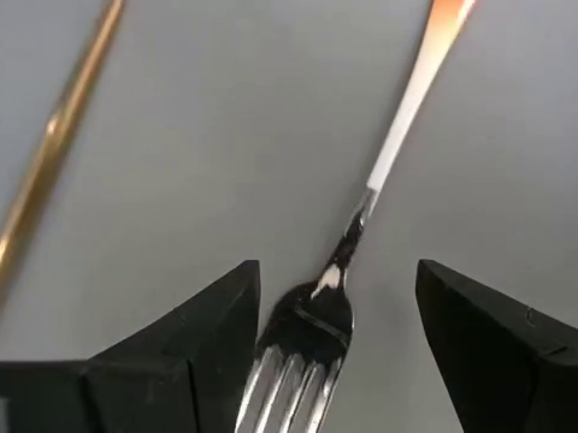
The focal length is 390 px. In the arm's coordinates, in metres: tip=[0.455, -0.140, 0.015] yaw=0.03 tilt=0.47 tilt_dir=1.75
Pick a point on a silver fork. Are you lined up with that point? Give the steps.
Silver fork: at (304, 343)
Going straight down, the gripper lands at: (347, 275)
Error right in the image: about -0.014 m
Error up in the image: about -0.022 m
Image right, in the arm's axes = (cos(yaw), sin(yaw)) = (cos(0.03), sin(0.03)) = (1.000, 0.030)
Image up, in the arm's axes = (-sin(yaw), cos(yaw)) = (-0.030, 1.000)
Move = error right * image right + error up * image up = -0.014 * (1.000, 0.030) + (-0.022) * (-0.030, 1.000) = (-0.013, -0.022) m
Goal = tip + move = (0.455, -0.140) + (-0.013, -0.022) = (0.442, -0.162) m
Distance to move = sqrt((-0.013)^2 + (-0.022)^2) = 0.026 m
Lined up (within 0.02 m)? 0.026 >= 0.02, so no
